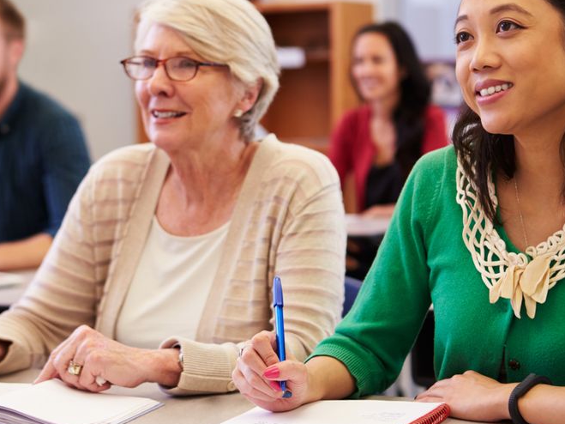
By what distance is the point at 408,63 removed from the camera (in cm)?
505

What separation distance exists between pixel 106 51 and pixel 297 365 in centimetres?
581

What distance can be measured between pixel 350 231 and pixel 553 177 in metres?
2.12

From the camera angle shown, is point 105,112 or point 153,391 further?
point 105,112

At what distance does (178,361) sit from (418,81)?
348 cm

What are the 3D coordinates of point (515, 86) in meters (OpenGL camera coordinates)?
(0.34, 0.19, -1.55)

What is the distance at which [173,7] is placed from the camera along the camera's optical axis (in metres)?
2.13

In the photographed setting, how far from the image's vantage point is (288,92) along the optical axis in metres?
6.89

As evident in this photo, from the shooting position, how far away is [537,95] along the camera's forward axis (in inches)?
61.5

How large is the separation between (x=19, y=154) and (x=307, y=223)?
1.86 m

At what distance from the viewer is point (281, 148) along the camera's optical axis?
222 cm

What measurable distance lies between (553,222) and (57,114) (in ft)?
7.86

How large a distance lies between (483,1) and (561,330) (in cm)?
50

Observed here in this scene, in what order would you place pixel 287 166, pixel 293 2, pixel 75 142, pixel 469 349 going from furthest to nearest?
pixel 293 2, pixel 75 142, pixel 287 166, pixel 469 349

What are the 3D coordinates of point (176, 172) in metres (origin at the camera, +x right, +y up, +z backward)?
(-0.23, 0.09, -2.27)

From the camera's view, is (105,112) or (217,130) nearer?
(217,130)

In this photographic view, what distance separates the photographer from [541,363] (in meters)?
1.57

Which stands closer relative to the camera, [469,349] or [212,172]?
[469,349]

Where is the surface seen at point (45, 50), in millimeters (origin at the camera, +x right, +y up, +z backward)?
(-1571, 1074, -7091)

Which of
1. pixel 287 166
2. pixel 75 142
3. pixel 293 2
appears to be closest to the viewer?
pixel 287 166

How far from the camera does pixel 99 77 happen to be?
23.2ft

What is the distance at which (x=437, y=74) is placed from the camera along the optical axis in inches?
265

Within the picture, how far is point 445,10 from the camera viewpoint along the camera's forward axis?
6.79m
